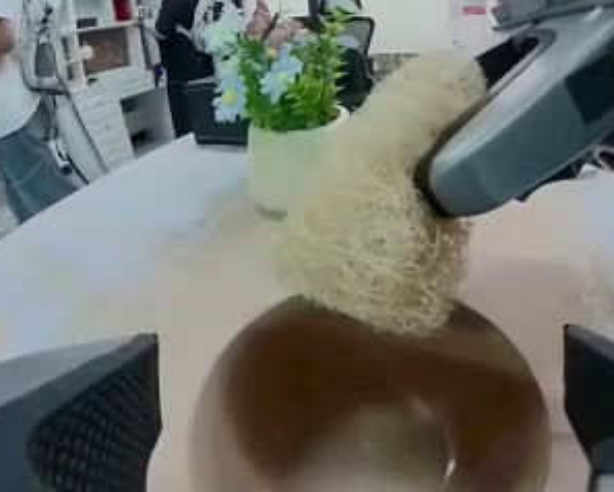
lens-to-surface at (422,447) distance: 119 mm
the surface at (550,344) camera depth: 151 mm
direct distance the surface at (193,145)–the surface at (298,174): 305 mm
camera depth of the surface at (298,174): 274 mm
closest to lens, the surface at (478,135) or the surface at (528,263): The surface at (478,135)
